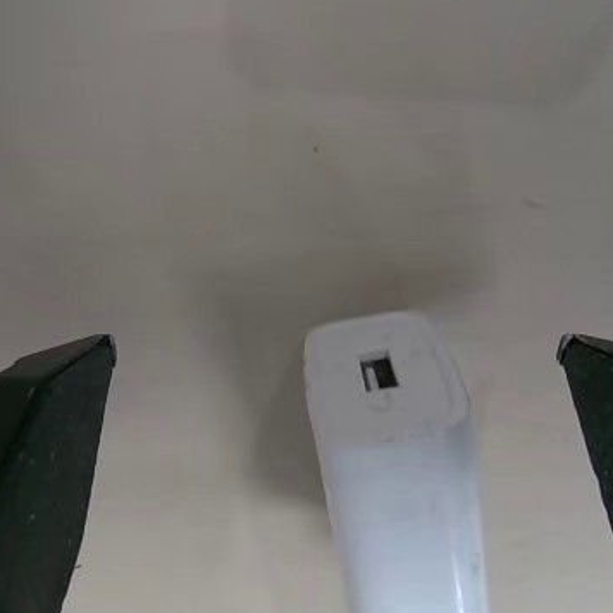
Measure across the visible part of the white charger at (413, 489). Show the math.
True size ≈ 2.3 cm
Endpoints: (328, 504), (476, 479)
Size in pixels = √((476 - 328)² + (504 - 479)²) = 150 px
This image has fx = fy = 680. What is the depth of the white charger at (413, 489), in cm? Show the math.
Depth = focal length · true size / size in pixels = 680 · 2.3 / 150 = 10.4 cm
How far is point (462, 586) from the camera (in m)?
0.111
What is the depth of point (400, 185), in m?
0.121
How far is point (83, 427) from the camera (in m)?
0.090
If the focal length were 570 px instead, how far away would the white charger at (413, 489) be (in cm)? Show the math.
Depth = focal length · true size / size in pixels = 570 · 2.3 / 150 = 8.7 cm
